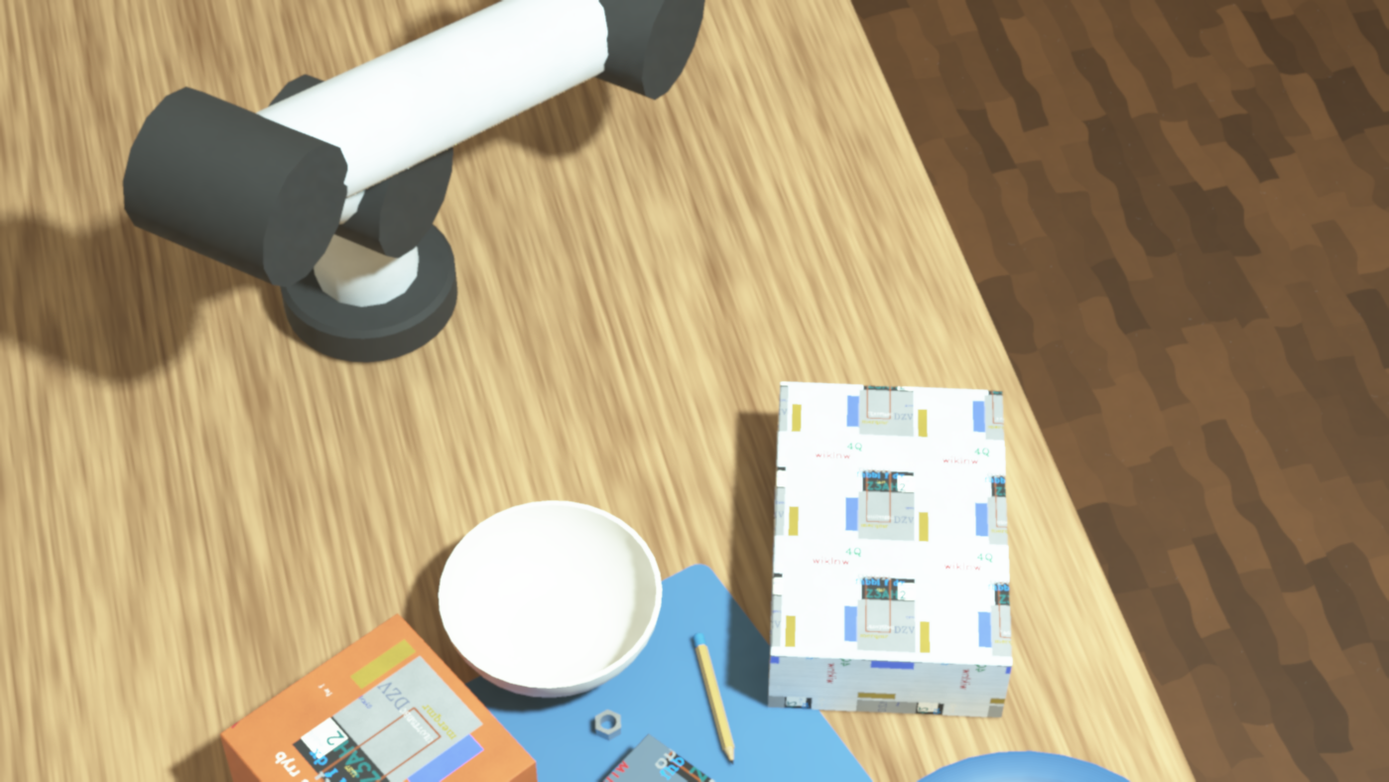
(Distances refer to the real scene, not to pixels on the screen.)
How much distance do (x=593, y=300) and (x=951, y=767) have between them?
0.462 meters

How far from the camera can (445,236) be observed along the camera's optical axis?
186.7cm

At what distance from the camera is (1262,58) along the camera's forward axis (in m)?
3.030

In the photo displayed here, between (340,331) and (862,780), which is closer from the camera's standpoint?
(862,780)

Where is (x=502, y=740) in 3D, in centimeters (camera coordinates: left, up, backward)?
(11.6, -21.2, -152.0)

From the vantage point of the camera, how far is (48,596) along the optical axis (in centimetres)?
166.9

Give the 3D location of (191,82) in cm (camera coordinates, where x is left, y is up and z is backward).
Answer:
(39.4, 24.1, -196.3)

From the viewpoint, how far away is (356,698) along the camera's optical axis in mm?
1538

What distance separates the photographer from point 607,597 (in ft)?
5.446

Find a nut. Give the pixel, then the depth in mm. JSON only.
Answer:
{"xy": [608, 717], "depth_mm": 1608}

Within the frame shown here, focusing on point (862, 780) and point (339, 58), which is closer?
point (862, 780)

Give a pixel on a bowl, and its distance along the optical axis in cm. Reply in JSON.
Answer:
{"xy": [550, 597], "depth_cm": 166.4}

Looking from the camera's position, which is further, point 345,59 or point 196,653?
point 345,59

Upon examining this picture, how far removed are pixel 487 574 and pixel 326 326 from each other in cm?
23.5

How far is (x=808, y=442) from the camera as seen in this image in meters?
1.668

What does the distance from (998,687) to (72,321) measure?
72.3 centimetres

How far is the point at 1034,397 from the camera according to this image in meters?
2.709

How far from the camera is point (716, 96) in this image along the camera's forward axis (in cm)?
195.7

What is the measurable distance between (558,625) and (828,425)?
0.224 meters
